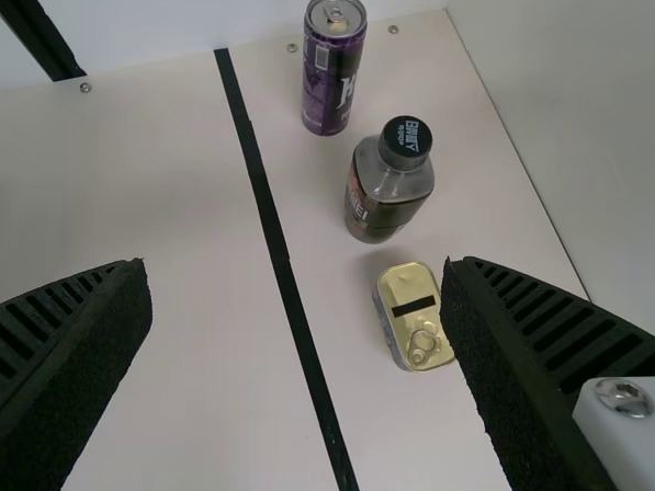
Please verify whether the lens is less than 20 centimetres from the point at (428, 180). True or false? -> false
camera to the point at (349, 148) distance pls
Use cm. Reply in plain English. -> From the lens, the point at (349, 148) is about 50.9 centimetres away.
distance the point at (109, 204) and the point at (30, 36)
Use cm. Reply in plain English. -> In the real scene, the point at (109, 204) and the point at (30, 36) are separated by 19.5 centimetres, point to point.
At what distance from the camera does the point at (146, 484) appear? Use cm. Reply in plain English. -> The point at (146, 484) lies at roughly 38.1 centimetres from the camera.
